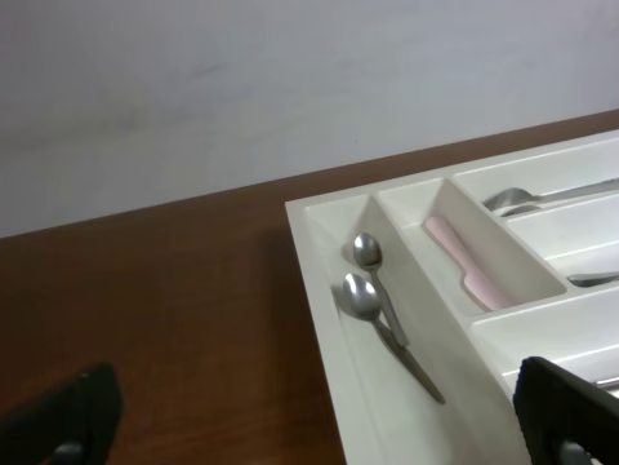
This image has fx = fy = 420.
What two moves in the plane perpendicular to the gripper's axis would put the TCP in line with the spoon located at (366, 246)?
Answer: right by 0.044m / down by 0.116m
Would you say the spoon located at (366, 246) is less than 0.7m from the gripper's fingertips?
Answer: yep
